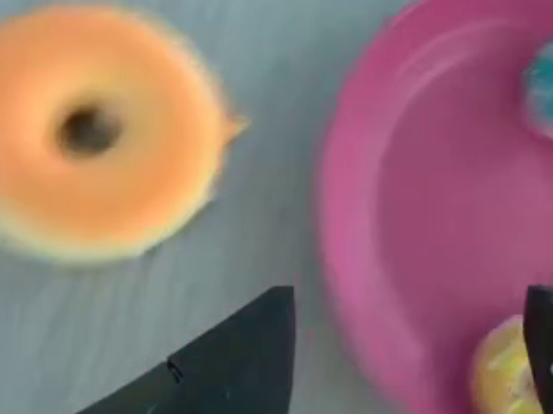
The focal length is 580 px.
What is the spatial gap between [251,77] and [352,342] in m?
0.103

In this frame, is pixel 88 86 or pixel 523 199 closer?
pixel 88 86

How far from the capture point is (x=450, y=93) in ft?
0.727

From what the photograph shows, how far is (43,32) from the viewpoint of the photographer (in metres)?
0.180

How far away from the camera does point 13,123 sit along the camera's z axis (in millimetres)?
175

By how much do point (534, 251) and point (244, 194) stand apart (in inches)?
4.50

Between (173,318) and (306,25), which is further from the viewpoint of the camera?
(306,25)

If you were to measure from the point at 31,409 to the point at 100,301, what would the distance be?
3.8cm

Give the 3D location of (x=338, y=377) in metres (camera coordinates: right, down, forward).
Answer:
(0.022, 0.060, 0.202)

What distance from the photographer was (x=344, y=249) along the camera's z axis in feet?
0.661

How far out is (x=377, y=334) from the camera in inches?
7.89

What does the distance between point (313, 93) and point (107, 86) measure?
75 mm

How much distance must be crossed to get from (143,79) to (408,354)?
0.127 metres

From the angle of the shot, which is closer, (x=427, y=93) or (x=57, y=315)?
(x=57, y=315)

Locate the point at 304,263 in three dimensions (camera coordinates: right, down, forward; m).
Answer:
(0.011, 0.020, 0.207)

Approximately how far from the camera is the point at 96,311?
0.197 m

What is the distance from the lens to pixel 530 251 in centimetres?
21.5

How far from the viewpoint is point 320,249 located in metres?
0.193

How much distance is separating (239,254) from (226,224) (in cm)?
1.1

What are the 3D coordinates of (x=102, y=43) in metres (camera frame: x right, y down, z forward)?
(-0.051, -0.048, 0.182)

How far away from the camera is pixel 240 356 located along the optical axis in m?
0.078
